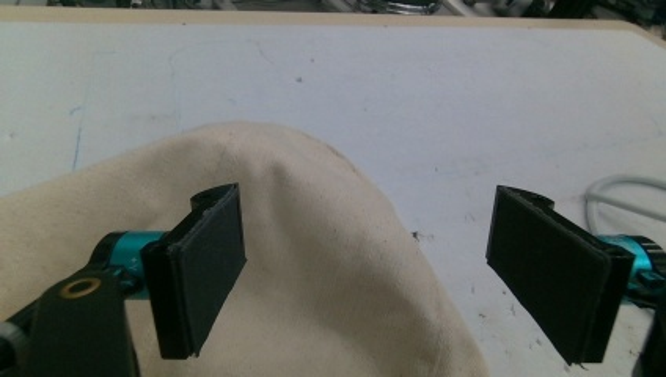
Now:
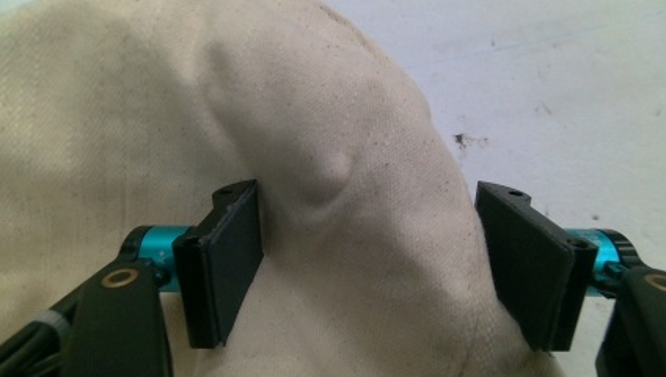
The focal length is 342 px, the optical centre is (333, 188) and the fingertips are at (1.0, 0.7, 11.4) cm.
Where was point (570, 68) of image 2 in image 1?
[487, 190]
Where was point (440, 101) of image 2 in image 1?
[402, 208]
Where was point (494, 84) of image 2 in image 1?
[437, 198]
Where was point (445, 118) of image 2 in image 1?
[405, 220]
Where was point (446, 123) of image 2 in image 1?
[406, 224]
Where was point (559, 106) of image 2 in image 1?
[480, 215]
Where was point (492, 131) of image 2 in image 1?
[436, 230]
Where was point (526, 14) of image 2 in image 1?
[458, 151]
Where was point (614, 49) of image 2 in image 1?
[514, 178]
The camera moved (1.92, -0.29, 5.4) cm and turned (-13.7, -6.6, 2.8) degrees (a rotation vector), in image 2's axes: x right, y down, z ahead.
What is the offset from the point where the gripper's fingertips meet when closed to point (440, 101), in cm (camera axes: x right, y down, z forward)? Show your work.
Match in image 1: (402, 208)
Lens distortion: small
Without the rotation = (402, 208) rotated by (13.7, 6.6, -2.8) degrees = (445, 120)
Shift in y = 120 - 101 = 19 px
Pixels from centre = 120 - 188 = -68 px
Depth = (focal length × move down - pixels from centre × move ahead) / shift = (342 × (-0.29) - (-68) × 5.4) / 19 = (-99.18 - (-367.2)) / 19 = 268.02 / 19 = 14.1 cm
Right of the camera = (x - centre x) × depth / focal length = (440 - 333) × 14.1 / 342 = 4.4 cm
Down from the camera = (y - centre y) × depth / focal length = (101 - 188) × 14.1 / 342 = -3.6 cm
Offset = (right, down, depth) - fingertips = (4.4, -3.6, 14.1) - (1.0, 0.7, 11.4) = (3.4, -4.3, 2.7) cm
Between the fingers? no
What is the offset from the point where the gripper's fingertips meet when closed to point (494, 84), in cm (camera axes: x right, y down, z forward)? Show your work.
Match in image 1: (437, 198)
Lens distortion: small
Without the rotation = (437, 198) rotated by (13.7, 6.6, -2.8) degrees = (483, 107)
Shift in y = 107 - 84 = 23 px
Pixels from centre = 107 - 188 = -81 px
Depth = (focal length × move down - pixels from centre × move ahead) / shift = (342 × (-0.29) - (-81) × 5.4) / 23 = (-99.18 - (-437.4)) / 23 = 338.22 / 23 = 14.7 cm
Right of the camera = (x - centre x) × depth / focal length = (494 - 333) × 14.7 / 342 = 6.9 cm
Down from the camera = (y - centre y) × depth / focal length = (84 - 188) × 14.7 / 342 = -4.5 cm
Offset = (right, down, depth) - fingertips = (6.9, -4.5, 14.7) - (1.0, 0.7, 11.4) = (5.9, -5.2, 3.3) cm
Between the fingers? no
